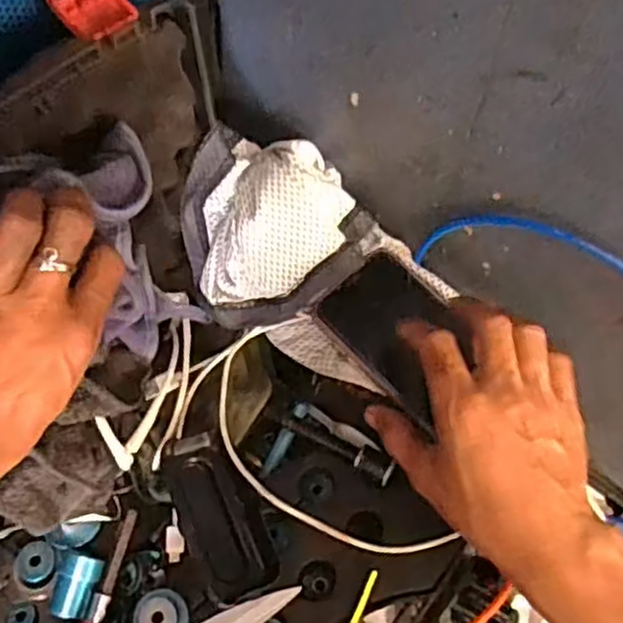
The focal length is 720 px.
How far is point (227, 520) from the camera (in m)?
0.469
